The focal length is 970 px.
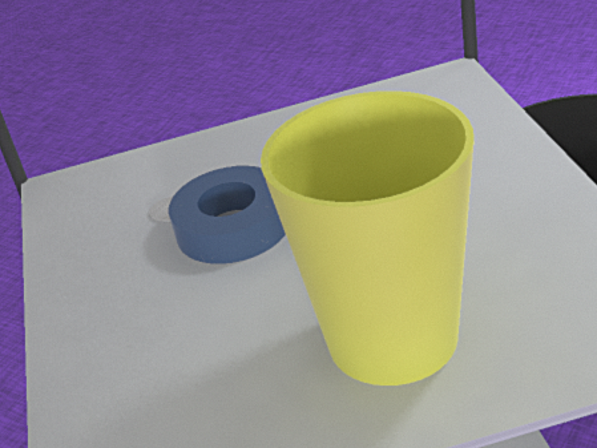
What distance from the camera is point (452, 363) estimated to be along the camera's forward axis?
0.423 meters

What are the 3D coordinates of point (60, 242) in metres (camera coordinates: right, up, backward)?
(-0.136, -0.011, -0.548)

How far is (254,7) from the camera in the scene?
1.460m

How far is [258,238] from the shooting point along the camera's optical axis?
503mm

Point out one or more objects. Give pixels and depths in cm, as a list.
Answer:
- cup (382, 246): 36.1 cm

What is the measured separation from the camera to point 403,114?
1.348ft

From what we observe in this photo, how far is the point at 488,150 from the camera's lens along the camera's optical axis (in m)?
0.552

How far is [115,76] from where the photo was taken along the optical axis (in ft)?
4.433

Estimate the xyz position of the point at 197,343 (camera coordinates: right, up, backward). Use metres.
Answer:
(-0.048, -0.057, -0.460)

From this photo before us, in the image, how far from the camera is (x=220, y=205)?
54.1cm

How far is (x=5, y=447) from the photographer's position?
0.804 metres
